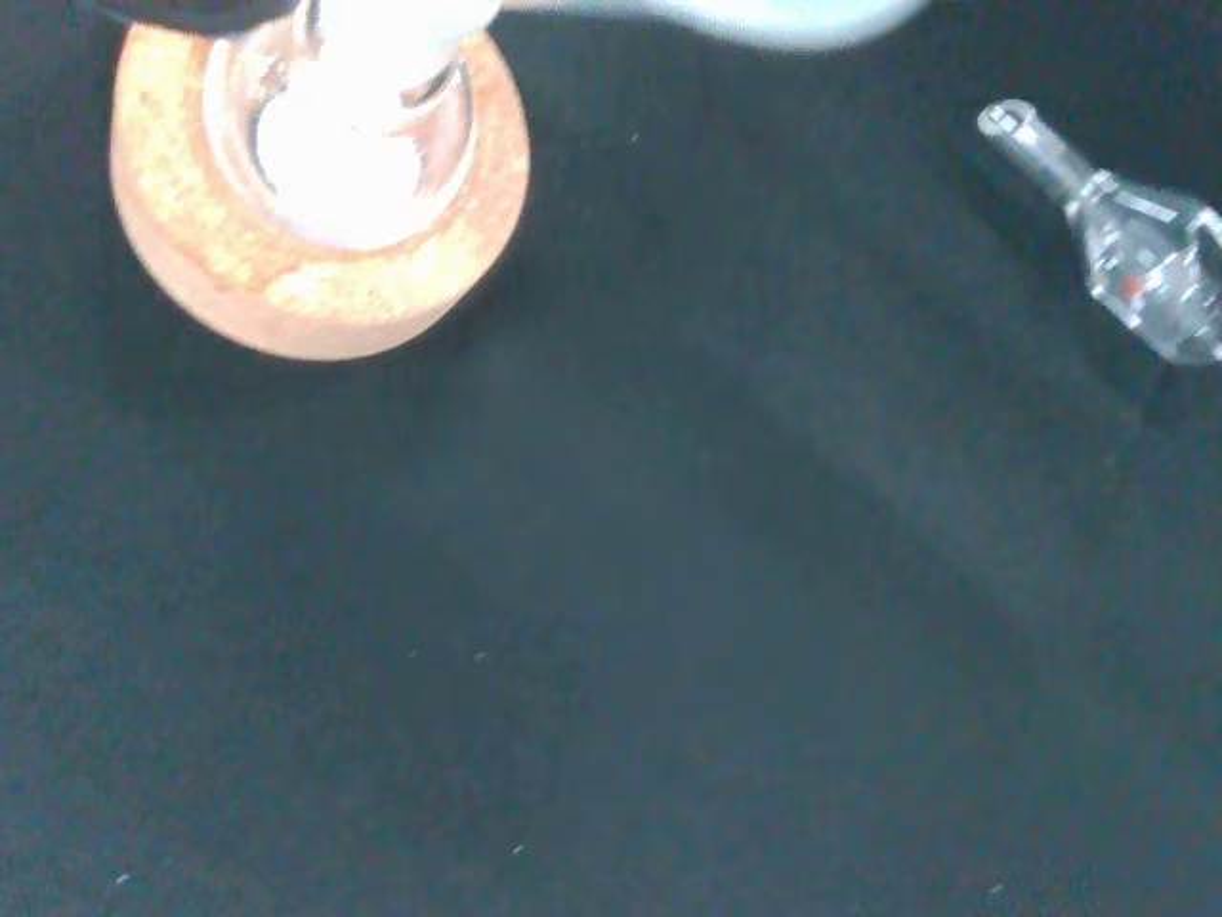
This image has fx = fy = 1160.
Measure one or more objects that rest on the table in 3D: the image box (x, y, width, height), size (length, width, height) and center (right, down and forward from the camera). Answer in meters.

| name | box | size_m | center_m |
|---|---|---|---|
| round cork stand | [111, 27, 418, 334] | [0.079, 0.060, 0.029] | [-0.058, -0.051, 0.240] |

